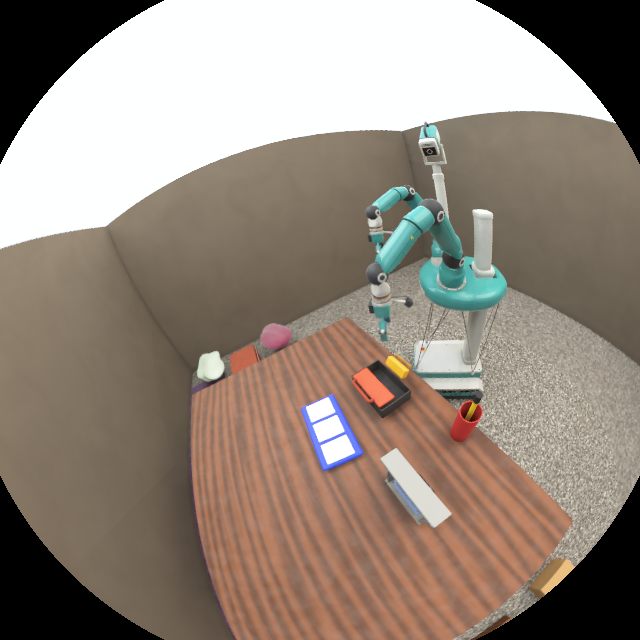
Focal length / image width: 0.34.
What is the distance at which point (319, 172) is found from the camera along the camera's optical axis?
2117 millimetres

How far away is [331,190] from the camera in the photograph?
2.274 metres

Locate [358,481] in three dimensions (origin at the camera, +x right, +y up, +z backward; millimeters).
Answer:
(115, -481, -506)

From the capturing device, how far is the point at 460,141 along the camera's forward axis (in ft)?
5.122

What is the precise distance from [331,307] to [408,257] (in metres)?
1.581

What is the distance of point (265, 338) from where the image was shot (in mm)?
2301

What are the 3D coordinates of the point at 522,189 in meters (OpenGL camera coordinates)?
(2.186, 1.409, -1.248)

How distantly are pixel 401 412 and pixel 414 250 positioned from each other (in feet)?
10.468

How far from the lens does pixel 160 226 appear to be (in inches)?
65.99

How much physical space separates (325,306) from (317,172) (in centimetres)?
175.1

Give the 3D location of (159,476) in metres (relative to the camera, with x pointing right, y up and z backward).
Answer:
(-1.160, -1.131, -0.940)

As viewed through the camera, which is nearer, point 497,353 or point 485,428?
point 485,428

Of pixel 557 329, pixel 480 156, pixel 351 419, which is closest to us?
pixel 351 419

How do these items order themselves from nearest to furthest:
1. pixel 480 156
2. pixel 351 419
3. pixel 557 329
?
1. pixel 351 419
2. pixel 557 329
3. pixel 480 156

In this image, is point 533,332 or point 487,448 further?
point 533,332

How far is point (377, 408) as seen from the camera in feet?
2.166

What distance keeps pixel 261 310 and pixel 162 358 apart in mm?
1342

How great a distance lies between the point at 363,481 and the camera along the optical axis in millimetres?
502

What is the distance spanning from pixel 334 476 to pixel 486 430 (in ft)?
3.970

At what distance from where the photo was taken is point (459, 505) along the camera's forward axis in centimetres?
33.6

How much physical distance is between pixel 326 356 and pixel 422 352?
36.05 inches

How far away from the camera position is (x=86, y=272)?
983 millimetres

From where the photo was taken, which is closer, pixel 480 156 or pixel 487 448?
pixel 487 448
